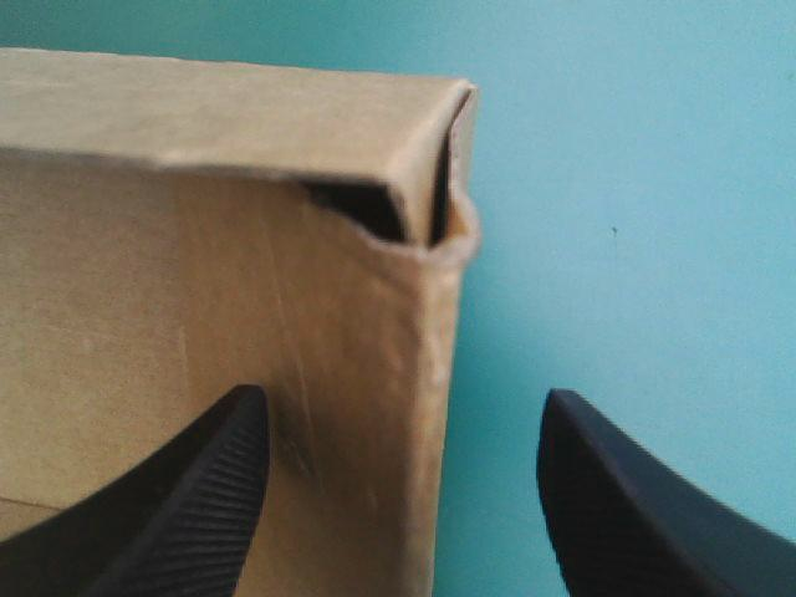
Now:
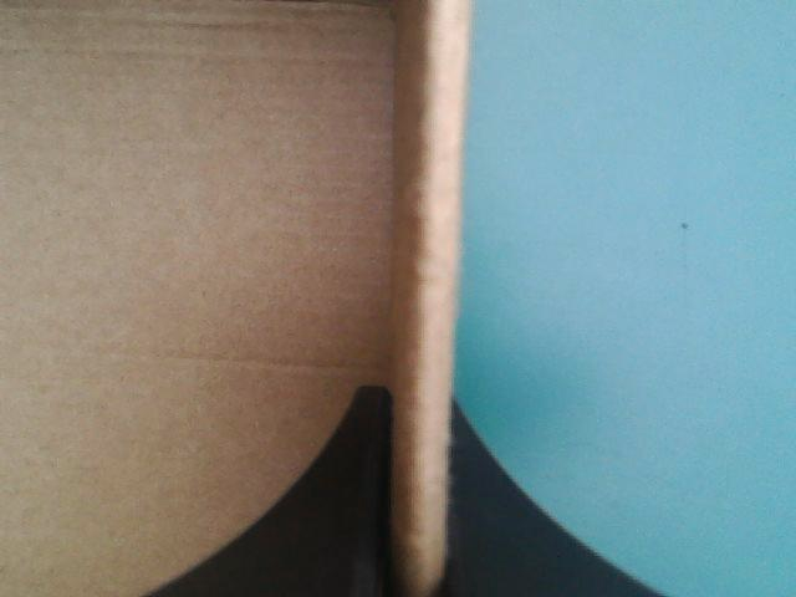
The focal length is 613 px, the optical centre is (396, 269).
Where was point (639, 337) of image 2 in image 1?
[589, 308]
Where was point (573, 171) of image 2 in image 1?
[535, 193]
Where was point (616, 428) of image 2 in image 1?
[577, 374]
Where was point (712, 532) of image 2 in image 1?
[654, 450]
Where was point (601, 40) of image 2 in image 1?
[548, 104]
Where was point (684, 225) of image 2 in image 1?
[614, 229]
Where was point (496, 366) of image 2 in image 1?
[488, 332]
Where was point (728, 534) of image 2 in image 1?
[666, 451]
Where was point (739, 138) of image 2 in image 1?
[650, 164]
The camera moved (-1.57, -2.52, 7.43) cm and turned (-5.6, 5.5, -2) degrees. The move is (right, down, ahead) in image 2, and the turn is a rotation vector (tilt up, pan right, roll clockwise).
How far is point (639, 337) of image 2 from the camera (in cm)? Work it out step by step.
In image 1: (589, 308)
Lens distortion: small
Corrected for the turn = (589, 308) rotated by (5.6, -5.5, 2) degrees = (525, 253)
Disparity in x = 525 - 639 = -114 px
Pixels from centre = 525 - 396 = 129 px
Depth = (focal length · move right - pixels from centre · move ahead) / disparity = (613 · (-1.57) - 129 · 7.43) / (-114) = (-962.41 - 958.47) / (-114) = -1920.88 / (-114) = 16.8 cm
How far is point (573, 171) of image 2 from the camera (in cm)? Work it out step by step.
In image 1: (535, 193)
Lens distortion: small
Corrected for the turn = (535, 193) rotated by (5.6, -5.5, 2) degrees = (480, 137)
Disparity in x = 480 - 573 = -93 px
Pixels from centre = 480 - 396 = 84 px
Depth = (focal length · move right - pixels from centre · move ahead) / disparity = (613 · (-1.57) - 84 · 7.43) / (-93) = (-962.41 - 624.12) / (-93) = -1586.53 / (-93) = 17.1 cm
